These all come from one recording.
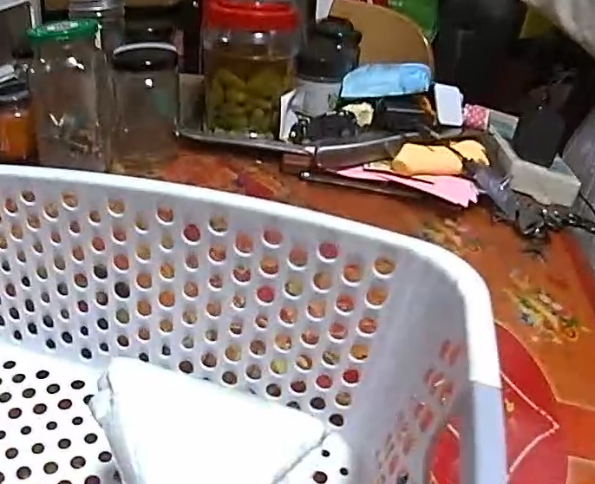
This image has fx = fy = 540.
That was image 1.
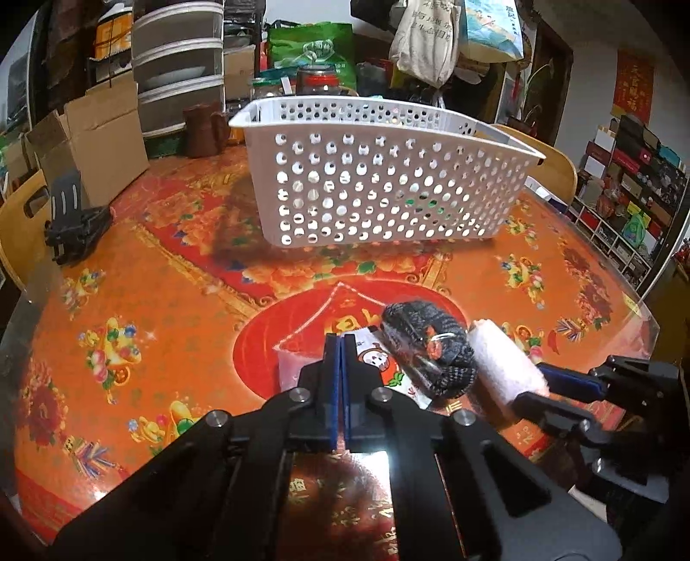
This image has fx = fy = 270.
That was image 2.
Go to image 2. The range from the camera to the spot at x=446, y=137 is 16.9 centimetres.
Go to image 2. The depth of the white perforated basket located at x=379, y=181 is 19.4 centimetres.
